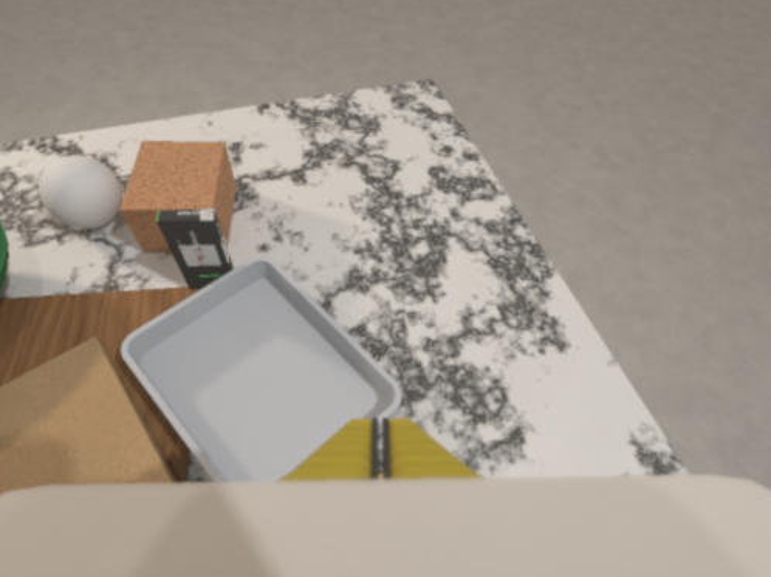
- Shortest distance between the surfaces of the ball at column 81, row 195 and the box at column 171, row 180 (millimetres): 16
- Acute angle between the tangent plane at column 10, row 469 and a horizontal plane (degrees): 9
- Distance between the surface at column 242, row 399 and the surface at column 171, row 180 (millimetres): 160
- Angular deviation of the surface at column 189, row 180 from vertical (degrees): 90
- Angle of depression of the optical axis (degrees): 56
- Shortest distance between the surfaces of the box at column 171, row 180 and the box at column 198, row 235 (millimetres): 24
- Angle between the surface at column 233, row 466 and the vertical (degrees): 90
